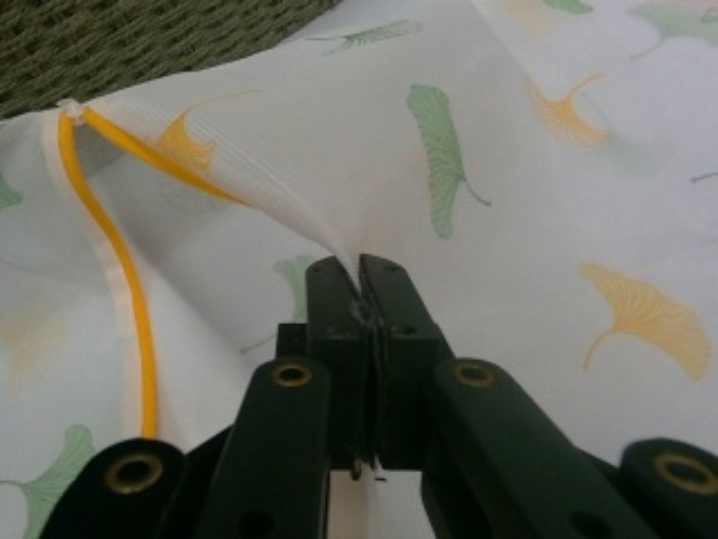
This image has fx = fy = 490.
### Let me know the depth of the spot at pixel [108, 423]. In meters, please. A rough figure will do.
0.20

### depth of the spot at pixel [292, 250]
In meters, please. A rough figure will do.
0.24

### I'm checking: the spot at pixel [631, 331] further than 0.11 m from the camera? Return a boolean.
true

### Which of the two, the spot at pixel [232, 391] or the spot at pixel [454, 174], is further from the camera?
spot at pixel [454, 174]

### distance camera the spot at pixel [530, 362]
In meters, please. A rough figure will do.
0.21

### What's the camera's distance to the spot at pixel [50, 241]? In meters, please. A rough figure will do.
0.23

